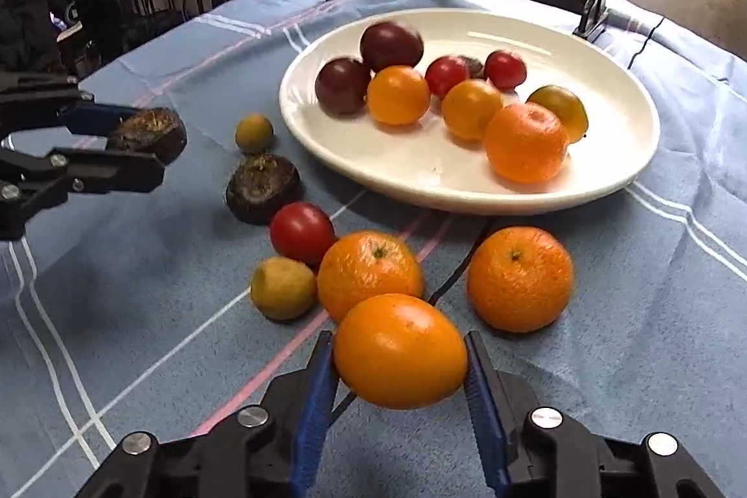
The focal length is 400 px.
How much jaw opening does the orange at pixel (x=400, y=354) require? approximately 0.037 m
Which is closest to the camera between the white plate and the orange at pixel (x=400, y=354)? the orange
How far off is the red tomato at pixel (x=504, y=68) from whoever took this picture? approximately 0.259 m
